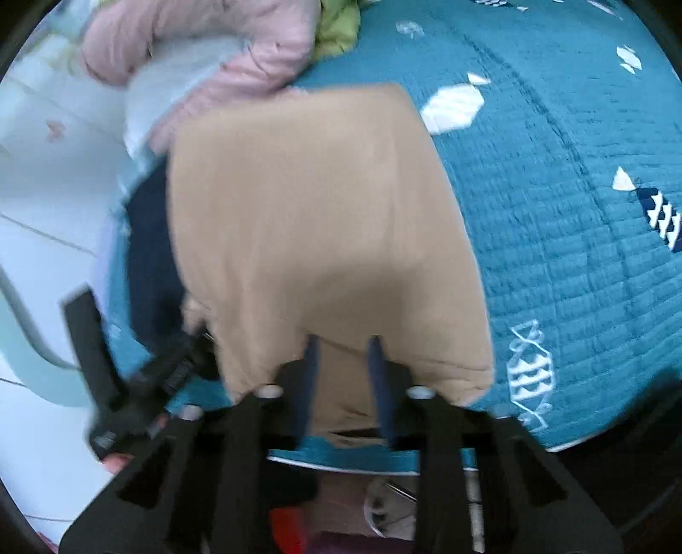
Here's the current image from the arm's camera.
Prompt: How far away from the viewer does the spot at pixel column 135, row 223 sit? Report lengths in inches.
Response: 13.5 inches

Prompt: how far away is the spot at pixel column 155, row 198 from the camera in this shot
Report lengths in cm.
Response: 32.1 centimetres

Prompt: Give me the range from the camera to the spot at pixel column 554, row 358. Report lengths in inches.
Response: 6.6 inches

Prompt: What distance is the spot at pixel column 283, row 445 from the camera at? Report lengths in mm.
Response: 64 millimetres

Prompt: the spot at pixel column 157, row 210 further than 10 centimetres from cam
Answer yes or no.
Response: Yes

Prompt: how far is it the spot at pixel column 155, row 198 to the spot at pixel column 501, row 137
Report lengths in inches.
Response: 18.9 inches

